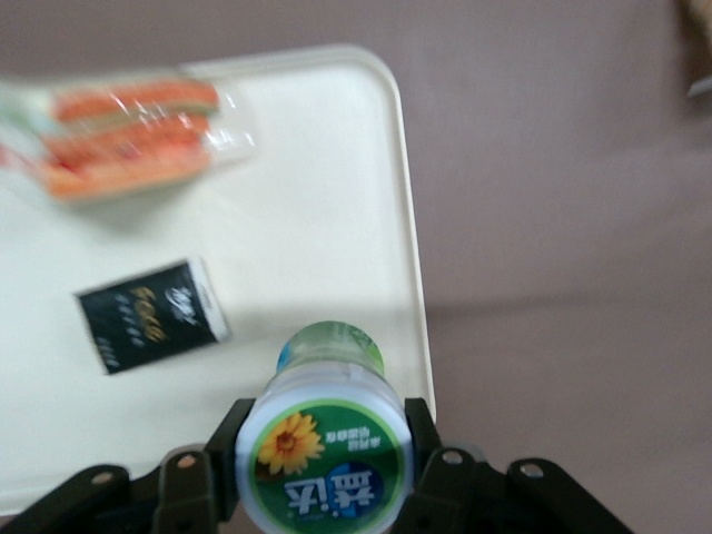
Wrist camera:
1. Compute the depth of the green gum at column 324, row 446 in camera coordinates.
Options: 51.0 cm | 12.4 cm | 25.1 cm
12.4 cm
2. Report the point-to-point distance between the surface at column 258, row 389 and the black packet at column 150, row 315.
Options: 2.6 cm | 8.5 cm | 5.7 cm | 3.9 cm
8.5 cm
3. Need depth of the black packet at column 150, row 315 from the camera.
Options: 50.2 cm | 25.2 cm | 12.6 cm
25.2 cm
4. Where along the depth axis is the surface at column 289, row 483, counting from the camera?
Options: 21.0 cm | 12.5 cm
12.5 cm
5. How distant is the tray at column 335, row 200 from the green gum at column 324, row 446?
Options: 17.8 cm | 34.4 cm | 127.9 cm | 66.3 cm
17.8 cm
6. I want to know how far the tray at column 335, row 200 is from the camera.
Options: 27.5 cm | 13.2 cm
27.5 cm
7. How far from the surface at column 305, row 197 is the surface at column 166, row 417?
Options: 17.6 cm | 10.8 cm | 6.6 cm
17.6 cm
